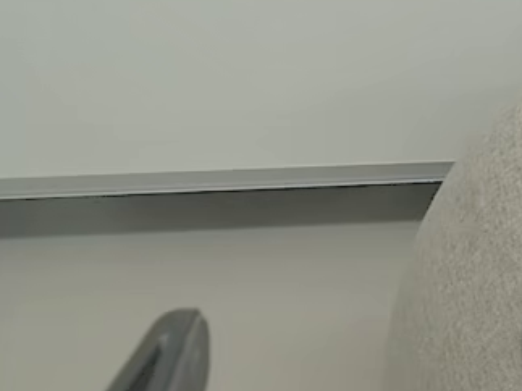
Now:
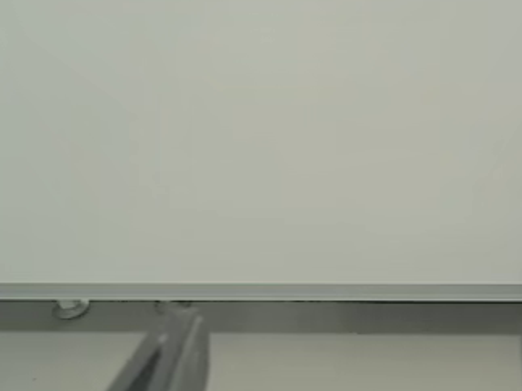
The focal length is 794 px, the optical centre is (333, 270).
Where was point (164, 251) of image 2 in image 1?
out of view
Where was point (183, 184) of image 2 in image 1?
out of view
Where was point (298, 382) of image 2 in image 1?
[54, 296]
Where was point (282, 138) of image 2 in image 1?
out of view
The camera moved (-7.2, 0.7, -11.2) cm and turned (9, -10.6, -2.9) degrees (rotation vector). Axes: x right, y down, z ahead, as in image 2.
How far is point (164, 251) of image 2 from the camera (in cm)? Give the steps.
Same point in image 1: out of view, so can't triangulate
Depth by eye ≈ 73.8 cm
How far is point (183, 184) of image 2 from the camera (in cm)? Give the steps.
Same point in image 1: out of view, so can't triangulate
Depth by eye ≈ 69.2 cm
